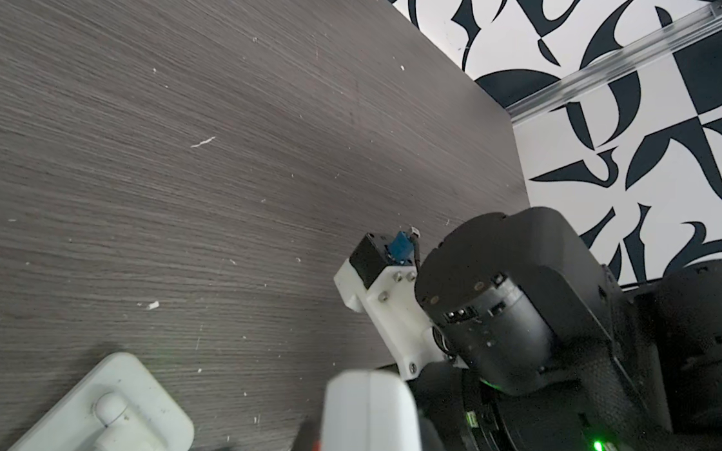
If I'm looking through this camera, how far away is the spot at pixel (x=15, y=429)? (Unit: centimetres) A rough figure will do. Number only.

20

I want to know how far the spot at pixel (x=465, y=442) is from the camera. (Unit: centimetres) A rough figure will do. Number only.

23

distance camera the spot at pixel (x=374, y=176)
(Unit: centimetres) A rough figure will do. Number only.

47

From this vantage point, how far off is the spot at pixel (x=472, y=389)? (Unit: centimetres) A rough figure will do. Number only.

23

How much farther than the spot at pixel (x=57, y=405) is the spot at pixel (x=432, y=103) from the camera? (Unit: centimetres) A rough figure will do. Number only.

43

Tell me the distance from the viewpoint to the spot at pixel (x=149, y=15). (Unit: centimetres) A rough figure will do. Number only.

31

